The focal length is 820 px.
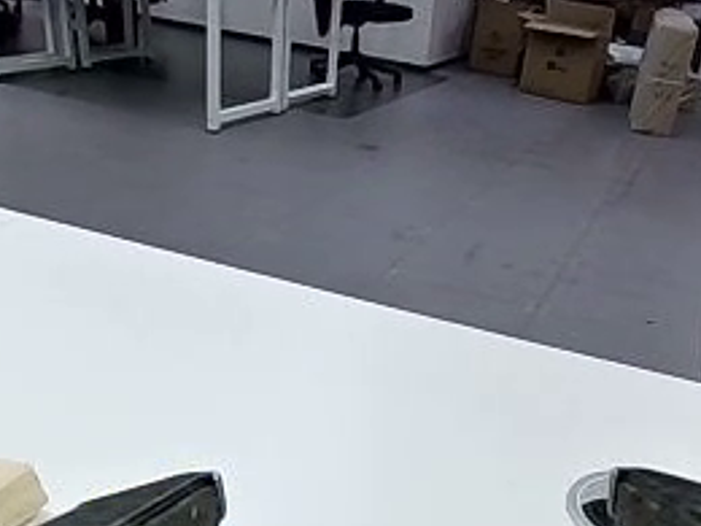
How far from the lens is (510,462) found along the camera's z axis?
0.34 metres

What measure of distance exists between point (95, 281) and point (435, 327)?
193mm

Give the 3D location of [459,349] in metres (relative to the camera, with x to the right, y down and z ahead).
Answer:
(0.060, 0.046, 0.446)

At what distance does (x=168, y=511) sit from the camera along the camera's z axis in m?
0.08

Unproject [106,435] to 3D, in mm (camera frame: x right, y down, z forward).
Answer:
(-101, 72, 343)

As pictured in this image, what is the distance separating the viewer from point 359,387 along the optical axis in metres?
0.40

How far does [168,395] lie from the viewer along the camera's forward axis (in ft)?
1.24

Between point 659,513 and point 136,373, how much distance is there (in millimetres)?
340

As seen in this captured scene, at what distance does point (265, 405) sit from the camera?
37.4 cm

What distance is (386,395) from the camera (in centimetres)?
39.0

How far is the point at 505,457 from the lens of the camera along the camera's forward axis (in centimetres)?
34.6

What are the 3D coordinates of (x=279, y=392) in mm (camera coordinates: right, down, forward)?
(-34, 61, 385)

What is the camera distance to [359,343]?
0.44 metres

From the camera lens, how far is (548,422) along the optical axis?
37.5cm
